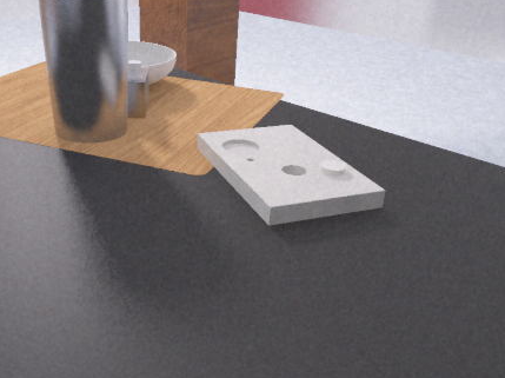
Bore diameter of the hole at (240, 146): 4 cm
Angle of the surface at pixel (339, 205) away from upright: 0 degrees
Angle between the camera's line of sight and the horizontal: 25 degrees
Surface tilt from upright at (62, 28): 1 degree
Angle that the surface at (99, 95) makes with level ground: 88 degrees
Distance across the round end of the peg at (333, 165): 3 cm
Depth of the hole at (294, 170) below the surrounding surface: 1 cm
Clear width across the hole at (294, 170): 3 cm
